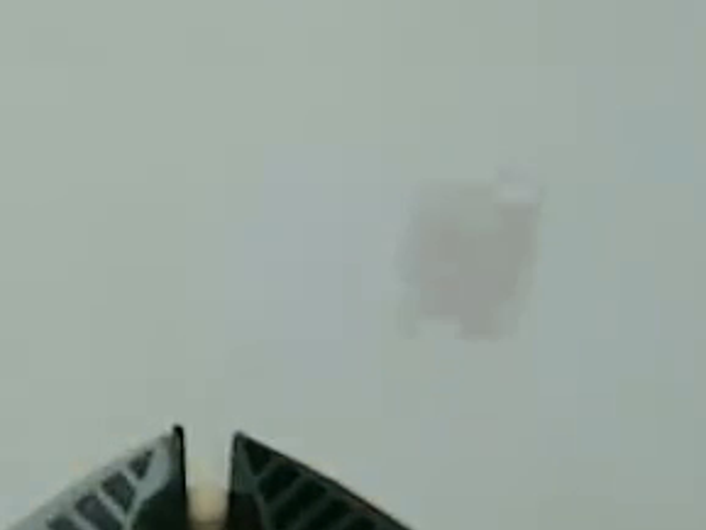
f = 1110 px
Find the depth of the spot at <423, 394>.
about 36.7cm
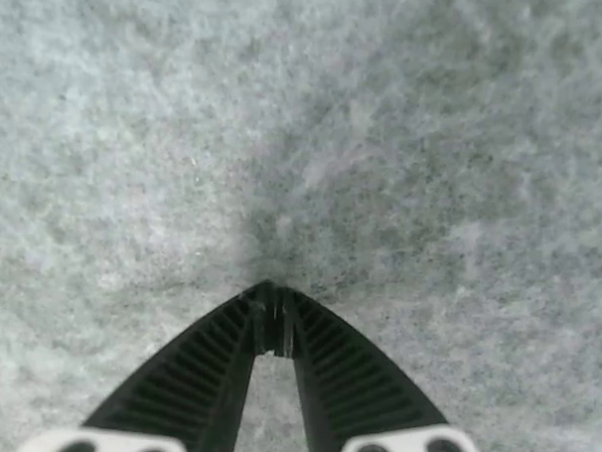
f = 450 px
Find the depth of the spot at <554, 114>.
about 10.4cm
